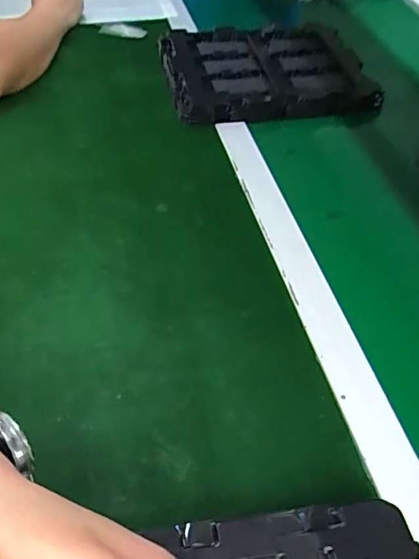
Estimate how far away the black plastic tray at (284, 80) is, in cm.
64.3
